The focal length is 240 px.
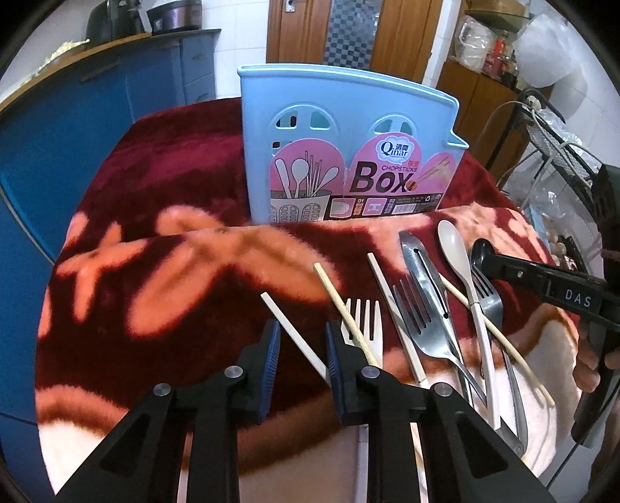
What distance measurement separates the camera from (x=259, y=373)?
0.248ft

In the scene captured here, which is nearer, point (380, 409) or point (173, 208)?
point (380, 409)

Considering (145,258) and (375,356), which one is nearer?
(375,356)

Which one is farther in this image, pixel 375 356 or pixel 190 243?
pixel 190 243

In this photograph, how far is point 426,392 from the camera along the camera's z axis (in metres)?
0.068

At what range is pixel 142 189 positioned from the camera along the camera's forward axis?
189 millimetres

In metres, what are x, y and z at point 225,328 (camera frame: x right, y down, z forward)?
(-0.044, 0.035, 0.124)

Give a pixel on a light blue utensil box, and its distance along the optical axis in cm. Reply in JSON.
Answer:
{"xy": [348, 154], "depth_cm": 14.1}

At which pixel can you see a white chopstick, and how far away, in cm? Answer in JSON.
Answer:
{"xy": [290, 332], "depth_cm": 12.3}

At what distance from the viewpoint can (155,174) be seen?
7.86 inches

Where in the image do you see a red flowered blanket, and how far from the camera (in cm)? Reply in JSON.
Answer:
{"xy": [162, 270], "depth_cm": 13.9}

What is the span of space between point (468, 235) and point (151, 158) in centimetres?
35.0

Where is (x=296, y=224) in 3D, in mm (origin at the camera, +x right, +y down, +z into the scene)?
(-6, -29, 175)

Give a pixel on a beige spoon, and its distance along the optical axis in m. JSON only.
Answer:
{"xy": [457, 247], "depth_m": 0.166}

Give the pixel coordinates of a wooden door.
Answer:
[348, 31]

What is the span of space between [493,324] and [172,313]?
21.7 centimetres

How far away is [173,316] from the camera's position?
12.4 cm

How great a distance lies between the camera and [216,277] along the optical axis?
5.54 inches

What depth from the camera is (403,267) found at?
0.522 feet

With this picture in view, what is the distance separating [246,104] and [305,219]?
97mm

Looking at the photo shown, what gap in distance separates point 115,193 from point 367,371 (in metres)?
0.270

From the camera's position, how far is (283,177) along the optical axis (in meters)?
0.147
